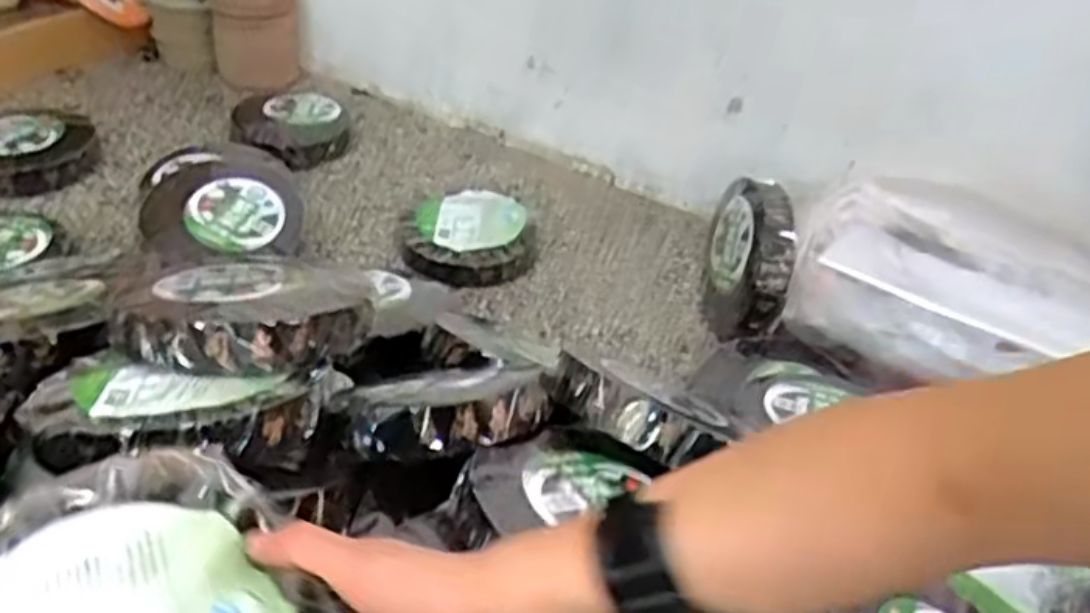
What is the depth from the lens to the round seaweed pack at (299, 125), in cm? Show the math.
Edges: (230, 129), (352, 129)
Physical span parallel to the image plane ≈ 20.0 cm
Span in the image = 352 − 230 = 122 px
Focal length ≈ 890 px
Depth = focal length × physical span ÷ span in the image = 890 × 20.0 ÷ 122 = 145.9 cm
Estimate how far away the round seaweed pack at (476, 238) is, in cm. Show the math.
Edges: (400, 238), (536, 238)
Physical span parallel to the image plane ≈ 19.3 cm
Span in the image = 536 − 400 = 136 px
Depth = focal length × physical span ÷ span in the image = 890 × 19.3 ÷ 136 = 126.3 cm
